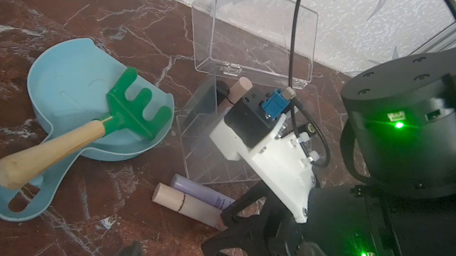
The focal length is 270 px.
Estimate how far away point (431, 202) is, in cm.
15.6
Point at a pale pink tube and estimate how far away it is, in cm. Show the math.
Position in the image: (167, 196)
Edges: (154, 191), (221, 220)
Size in pixels = sqrt((221 - 154)**2 + (220 - 191)**2) = 73 px
True size ~ 7.9 cm
Depth = focal length * true size / size in pixels = 270 * 7.9 / 73 = 29.2 cm
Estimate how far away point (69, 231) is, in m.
0.227
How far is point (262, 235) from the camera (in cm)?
19.1
